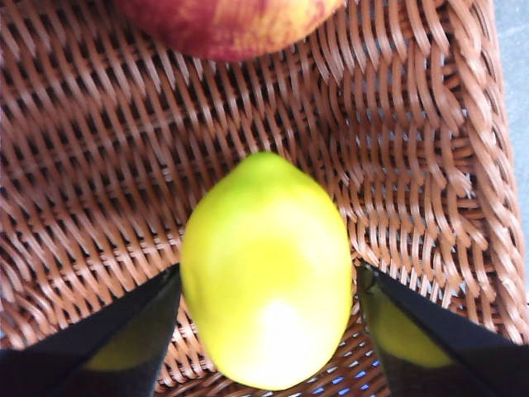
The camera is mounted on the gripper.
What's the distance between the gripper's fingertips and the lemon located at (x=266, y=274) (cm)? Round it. 3
